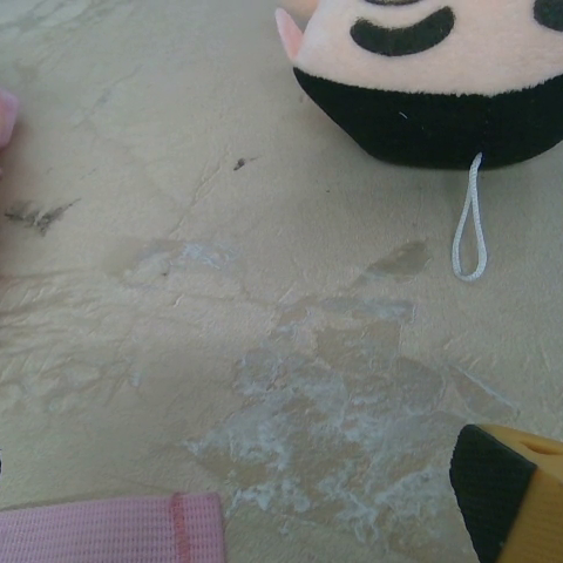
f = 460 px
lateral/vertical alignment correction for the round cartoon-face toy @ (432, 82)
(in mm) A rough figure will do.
right: 65; up: 66
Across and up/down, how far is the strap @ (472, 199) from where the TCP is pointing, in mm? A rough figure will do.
right: 98; up: 22
